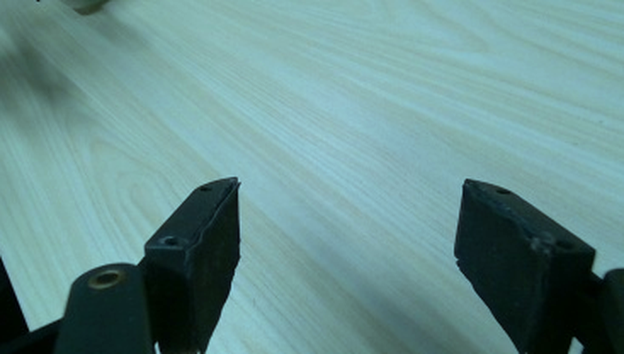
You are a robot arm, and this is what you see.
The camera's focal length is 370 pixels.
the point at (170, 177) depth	18.8 cm
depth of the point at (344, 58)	20.1 cm
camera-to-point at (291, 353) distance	13.1 cm
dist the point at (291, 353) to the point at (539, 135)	12.8 cm
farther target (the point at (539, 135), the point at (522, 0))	the point at (522, 0)
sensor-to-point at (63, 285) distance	17.1 cm
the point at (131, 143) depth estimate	21.0 cm
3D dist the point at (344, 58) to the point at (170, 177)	11.1 cm
